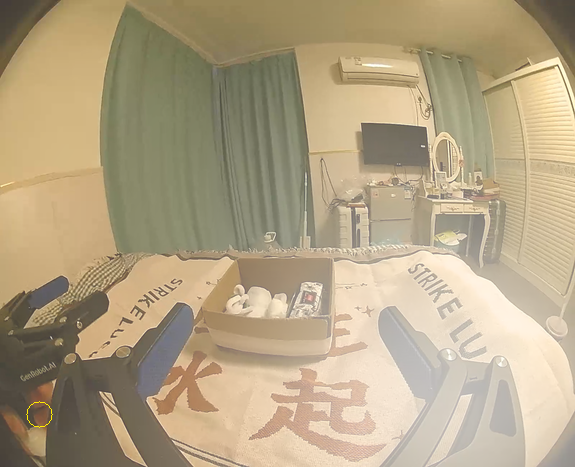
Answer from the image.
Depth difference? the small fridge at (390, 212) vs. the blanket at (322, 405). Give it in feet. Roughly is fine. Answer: 5 ft
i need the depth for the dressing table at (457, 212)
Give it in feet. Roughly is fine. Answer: 5 ft
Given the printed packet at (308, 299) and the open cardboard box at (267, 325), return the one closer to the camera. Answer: the open cardboard box
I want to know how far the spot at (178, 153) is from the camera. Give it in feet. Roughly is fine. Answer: 5 ft
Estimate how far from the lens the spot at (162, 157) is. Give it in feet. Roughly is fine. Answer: 4 ft
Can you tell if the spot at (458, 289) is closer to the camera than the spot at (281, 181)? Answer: yes
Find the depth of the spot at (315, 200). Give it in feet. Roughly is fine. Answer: 7 ft
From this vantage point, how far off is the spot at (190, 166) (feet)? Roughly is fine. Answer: 5 ft
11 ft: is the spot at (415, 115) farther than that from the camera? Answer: no
